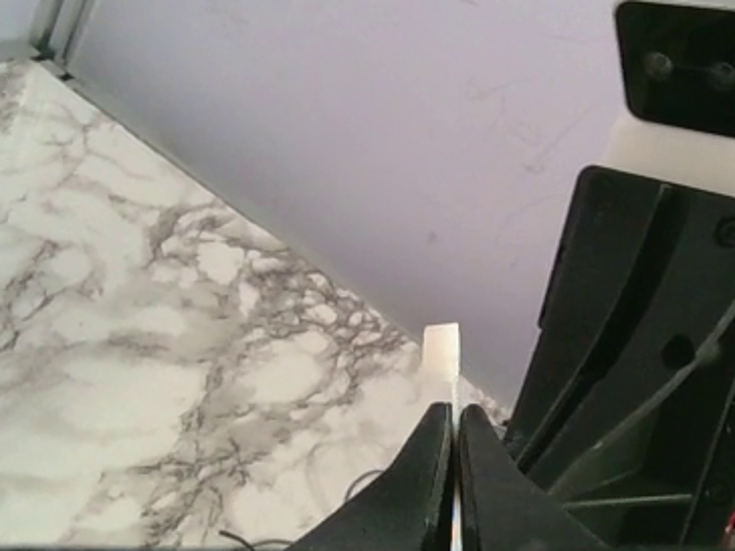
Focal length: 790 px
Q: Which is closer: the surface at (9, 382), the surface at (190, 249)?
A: The surface at (9, 382)
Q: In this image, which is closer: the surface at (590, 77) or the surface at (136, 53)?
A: The surface at (590, 77)
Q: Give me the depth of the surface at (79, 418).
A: 20 inches
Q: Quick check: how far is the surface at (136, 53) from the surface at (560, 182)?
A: 17 inches
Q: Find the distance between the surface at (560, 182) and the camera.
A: 28 inches
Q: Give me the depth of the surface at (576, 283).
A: 8 inches
